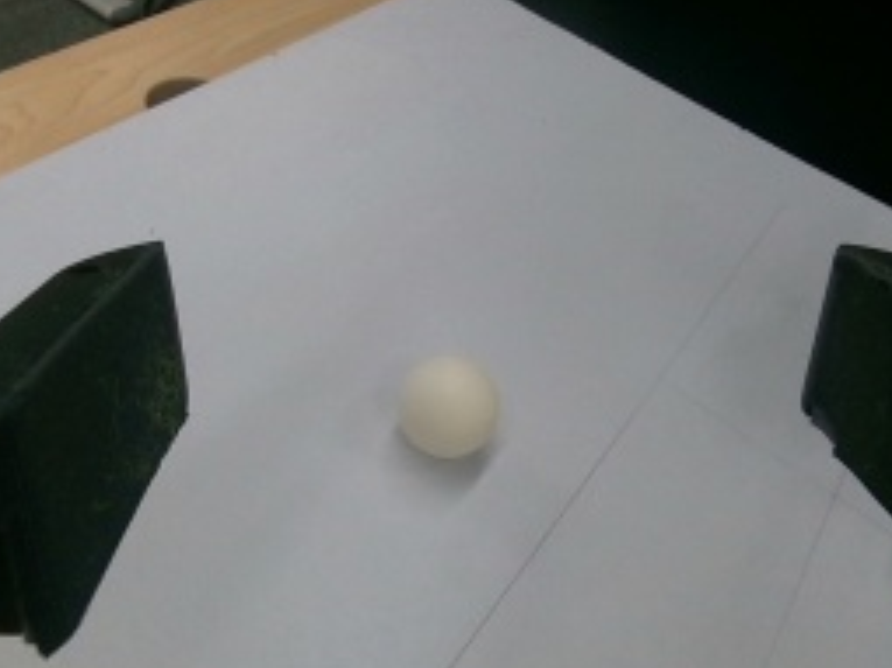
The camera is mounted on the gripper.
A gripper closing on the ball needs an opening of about 4 centimeters.
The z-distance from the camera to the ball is 28 centimeters.
